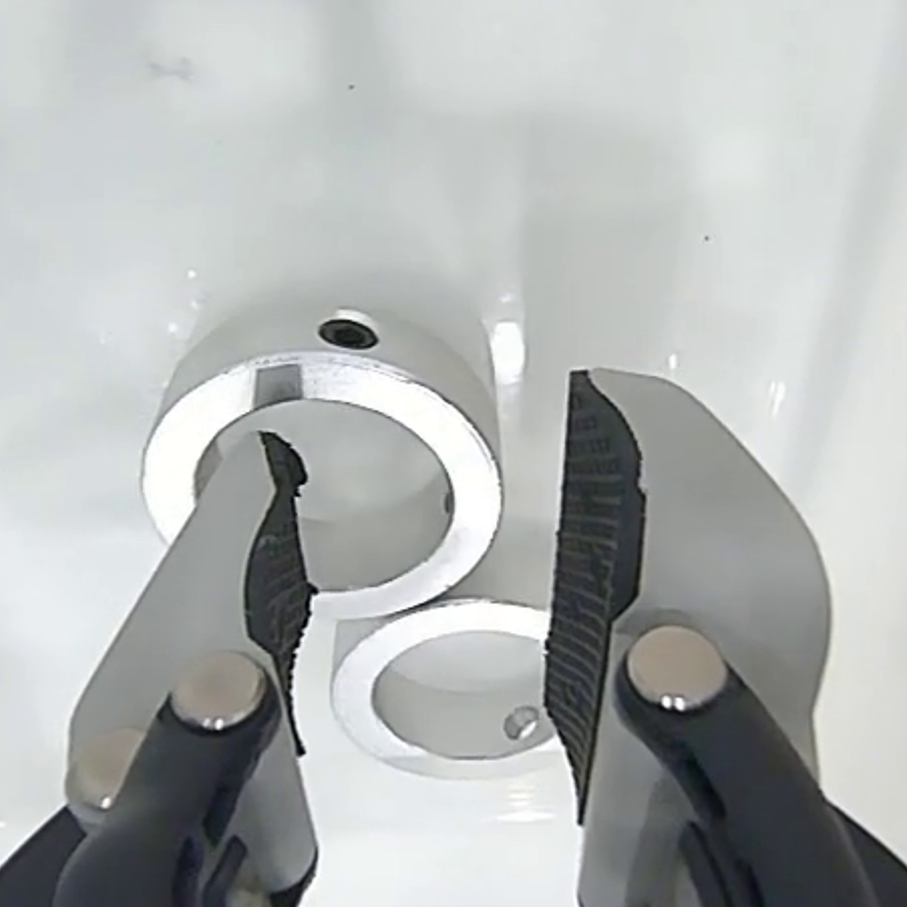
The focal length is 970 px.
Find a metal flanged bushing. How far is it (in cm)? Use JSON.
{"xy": [363, 503], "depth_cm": 15.6}
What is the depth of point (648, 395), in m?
0.110
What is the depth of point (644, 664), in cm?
8.4
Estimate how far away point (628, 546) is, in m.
0.095
